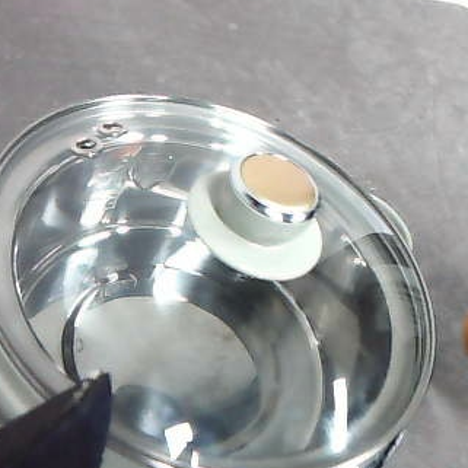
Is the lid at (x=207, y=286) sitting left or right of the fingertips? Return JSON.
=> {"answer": "left"}
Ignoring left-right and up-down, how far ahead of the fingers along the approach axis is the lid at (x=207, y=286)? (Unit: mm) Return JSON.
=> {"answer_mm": 290}
